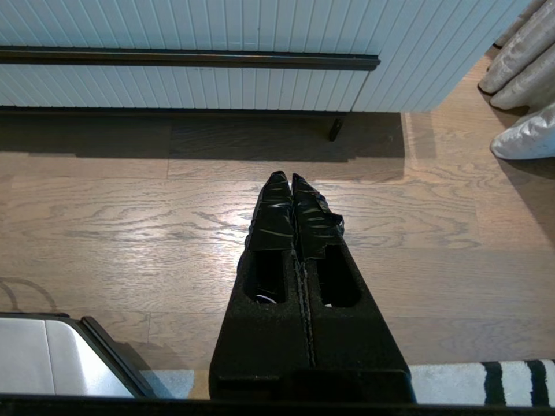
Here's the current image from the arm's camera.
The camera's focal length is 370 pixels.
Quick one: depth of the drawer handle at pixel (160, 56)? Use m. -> 0.505
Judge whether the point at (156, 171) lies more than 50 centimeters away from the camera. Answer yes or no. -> Yes.
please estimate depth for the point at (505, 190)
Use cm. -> 79.0
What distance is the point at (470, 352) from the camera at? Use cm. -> 67.4
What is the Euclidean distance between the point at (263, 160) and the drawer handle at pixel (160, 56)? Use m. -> 0.313
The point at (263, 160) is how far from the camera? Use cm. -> 76.5
